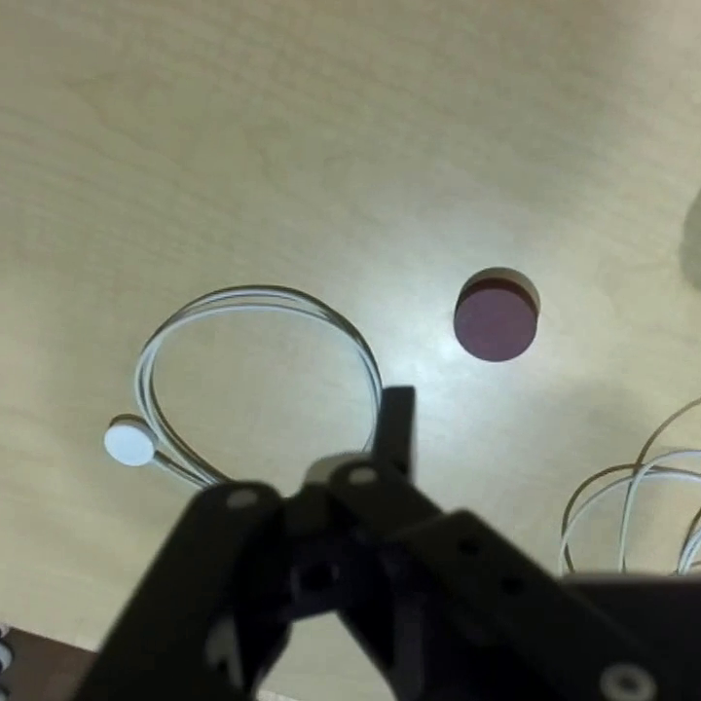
- Is it true that the dark reddish-brown round lid is anywhere but the right half of the image?
- No
- The dark reddish-brown round lid should sit in the middle of the final image. Adding canvas is not allowed, only trimming: which side, left or right?
- Left
